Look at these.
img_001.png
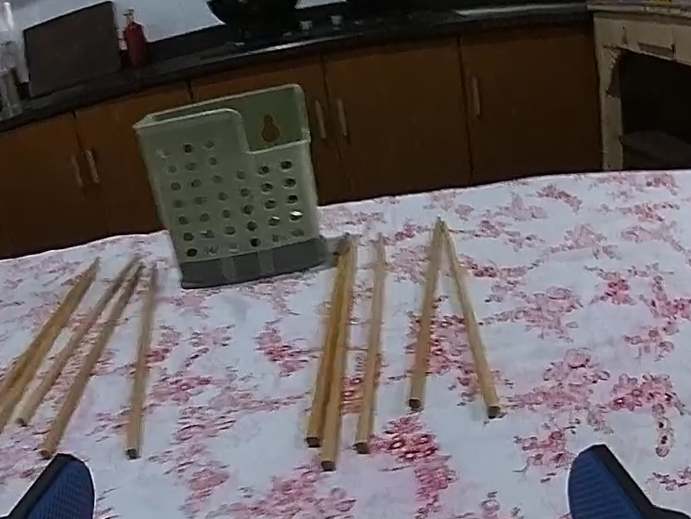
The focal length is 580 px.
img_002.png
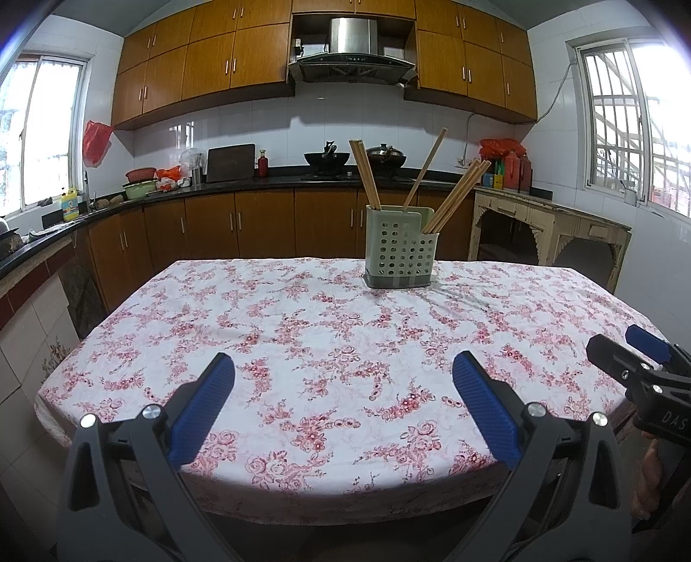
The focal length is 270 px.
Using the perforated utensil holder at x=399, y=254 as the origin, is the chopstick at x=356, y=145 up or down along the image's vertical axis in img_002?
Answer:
up
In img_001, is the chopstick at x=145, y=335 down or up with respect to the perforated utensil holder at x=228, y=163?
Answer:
down
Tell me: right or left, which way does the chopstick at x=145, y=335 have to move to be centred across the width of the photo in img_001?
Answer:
right
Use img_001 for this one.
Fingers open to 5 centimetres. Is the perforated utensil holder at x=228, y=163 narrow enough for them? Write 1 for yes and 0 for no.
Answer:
0
